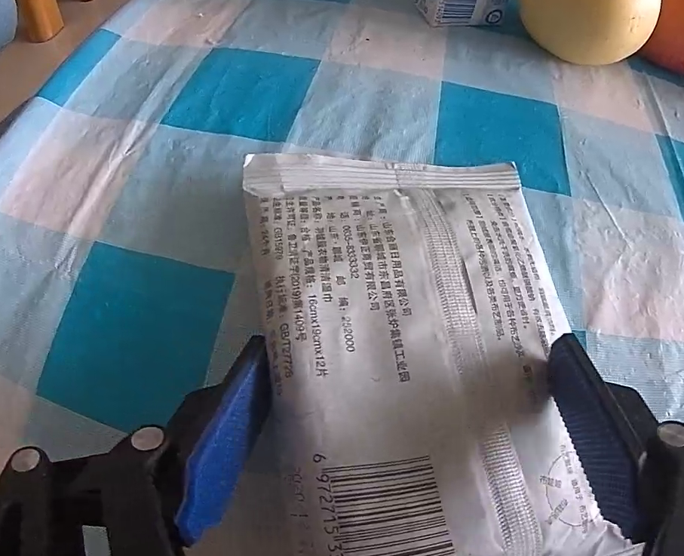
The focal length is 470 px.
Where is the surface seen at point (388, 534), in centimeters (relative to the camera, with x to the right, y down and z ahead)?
(0.8, 5.6, 8.9)

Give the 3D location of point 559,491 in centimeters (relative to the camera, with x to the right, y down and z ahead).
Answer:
(4.9, 5.3, 9.4)

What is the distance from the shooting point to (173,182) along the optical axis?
158 mm

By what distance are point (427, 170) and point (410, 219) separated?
0.113ft

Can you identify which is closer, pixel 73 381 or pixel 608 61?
pixel 73 381

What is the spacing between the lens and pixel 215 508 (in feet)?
0.256

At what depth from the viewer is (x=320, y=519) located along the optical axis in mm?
92

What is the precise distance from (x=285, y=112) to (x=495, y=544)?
16.3 centimetres

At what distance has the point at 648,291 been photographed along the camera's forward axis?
140 mm

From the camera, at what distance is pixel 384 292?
0.396 ft

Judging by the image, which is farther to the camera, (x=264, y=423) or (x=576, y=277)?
(x=576, y=277)

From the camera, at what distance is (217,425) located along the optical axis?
85 millimetres

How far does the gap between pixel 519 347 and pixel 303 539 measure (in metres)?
0.072

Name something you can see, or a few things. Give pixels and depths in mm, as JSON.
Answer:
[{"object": "white pack", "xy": [415, 366], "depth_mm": 110}]

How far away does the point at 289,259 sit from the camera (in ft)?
0.416

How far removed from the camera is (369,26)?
210 millimetres

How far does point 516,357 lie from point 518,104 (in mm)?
127

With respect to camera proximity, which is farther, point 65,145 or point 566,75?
point 566,75
